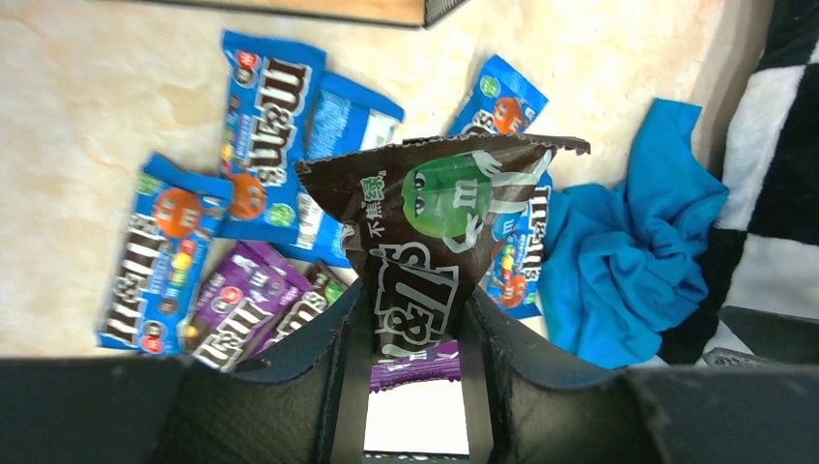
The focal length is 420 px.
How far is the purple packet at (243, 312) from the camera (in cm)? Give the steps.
Physical size ≈ 5.4 cm
Endpoints: (207, 280), (266, 332)
Size in the image = √((266 - 207)² + (332 - 280)²) = 79 px
Distance = focal length · physical size / size in the image = 420 · 5.4 / 79 = 28.7 cm
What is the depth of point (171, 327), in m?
0.263
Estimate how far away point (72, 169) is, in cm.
25.6
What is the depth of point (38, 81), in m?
0.242
